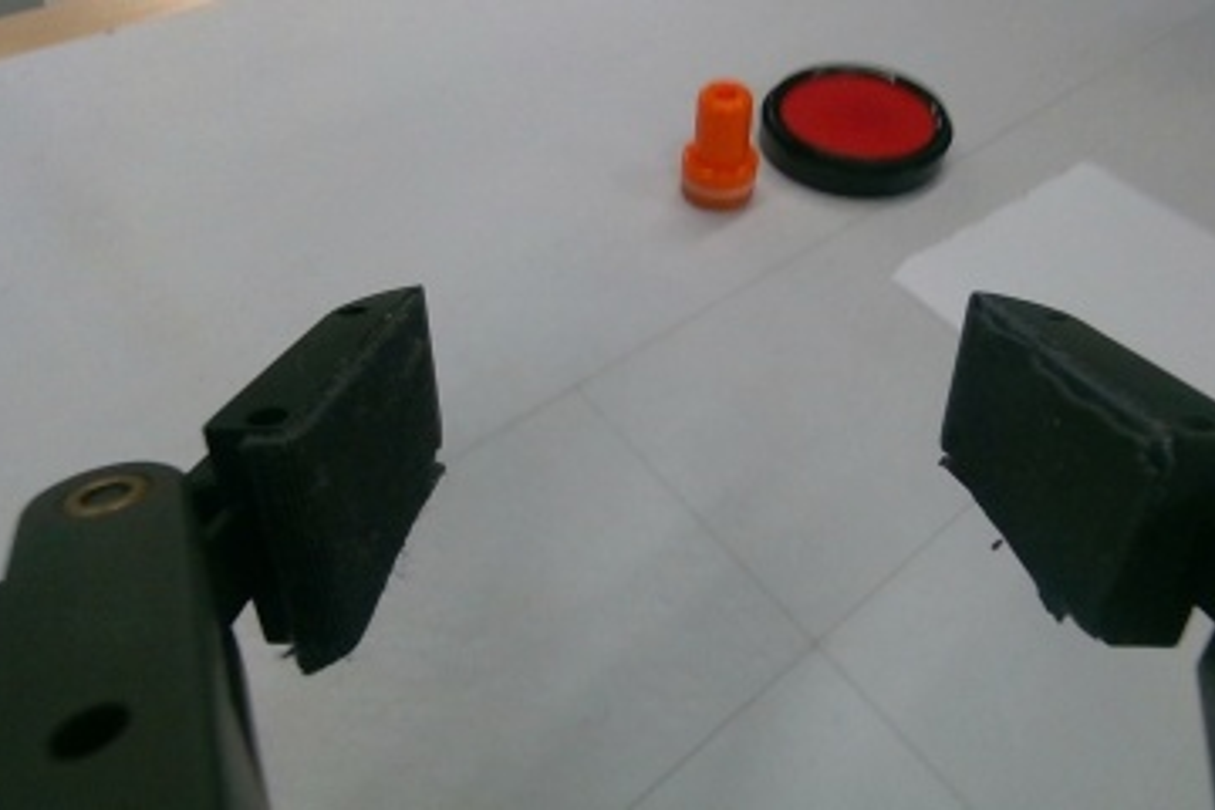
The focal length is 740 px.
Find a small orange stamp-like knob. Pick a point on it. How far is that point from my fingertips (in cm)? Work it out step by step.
Where the fingertips would meet: at (677, 373), depth ≈ 10.8 cm
Small orange stamp-like knob: at (720, 156), depth ≈ 23.9 cm
Ahead = object depth − fingertip depth = 23.9 − 10.8 = 13.1 cm
Right of the fingertips ≈ 2.0 cm
Down from the fingertips ≈ -7.7 cm
Distance = √(ahead² + right² + down²) = √(13.1² + 2.0² + (-7.7)²) = 15.3 cm
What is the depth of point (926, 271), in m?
0.23
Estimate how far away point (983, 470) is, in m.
0.10
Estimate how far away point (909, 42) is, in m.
0.32
